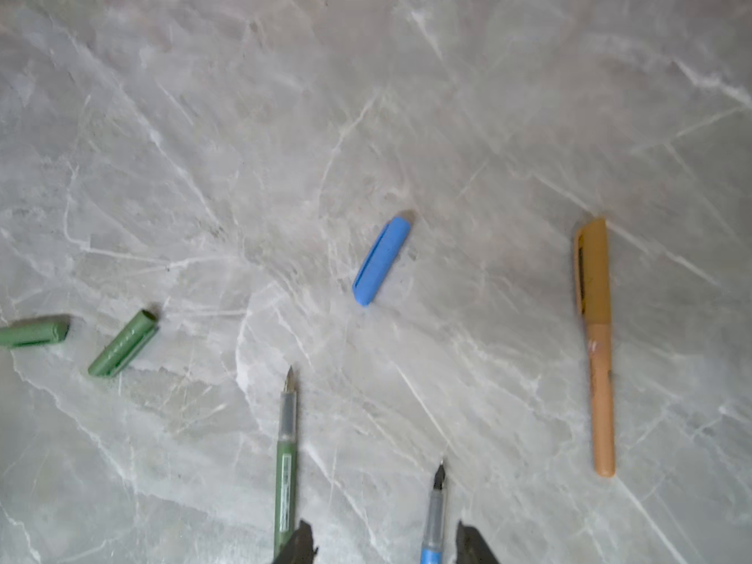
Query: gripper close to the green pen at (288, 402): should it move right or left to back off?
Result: right
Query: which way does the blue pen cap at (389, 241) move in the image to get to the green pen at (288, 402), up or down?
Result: down
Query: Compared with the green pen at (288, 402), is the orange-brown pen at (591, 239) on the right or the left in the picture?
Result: right
